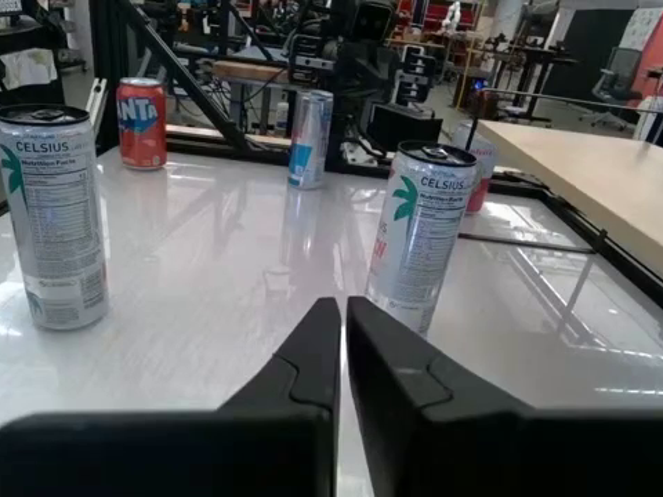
From the camera, how far is point [613, 170] (cm)? A rough figure will do. Format: JSON
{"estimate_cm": 39}

What's farther from the viewpoint: point [645, 200] or point [464, 344]? Format: JSON
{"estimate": "point [464, 344]"}

Say which is more distant from the camera: point [20, 296] or point [544, 333]. Format: JSON
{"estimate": "point [544, 333]"}

